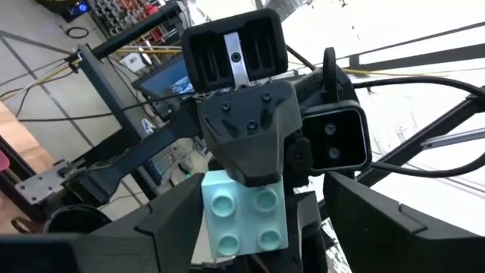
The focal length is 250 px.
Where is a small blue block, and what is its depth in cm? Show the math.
Location: (243, 208)
Opposite edges: (205, 215), (284, 206)
Size in pixels = sqrt((284 - 205)^2 + (215 - 206)^2) = 80 px
Real size: about 3.1 cm
Distance from the camera = focal length * real size / size in pixels = 250 * 3.1 / 80 = 9.7 cm
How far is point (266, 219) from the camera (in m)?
0.095
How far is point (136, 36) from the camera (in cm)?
99.0
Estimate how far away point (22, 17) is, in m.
2.668
